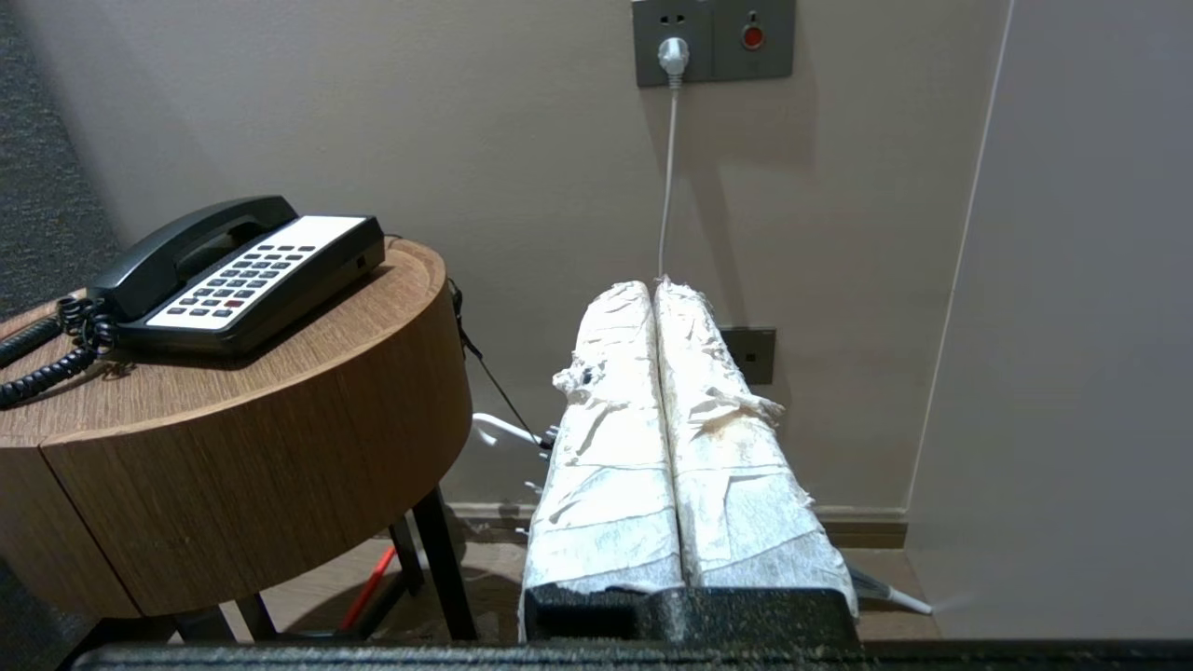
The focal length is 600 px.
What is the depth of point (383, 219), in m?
0.80
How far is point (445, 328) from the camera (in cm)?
53.6
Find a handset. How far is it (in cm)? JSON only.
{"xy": [138, 282], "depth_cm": 46.0}
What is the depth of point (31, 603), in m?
0.72
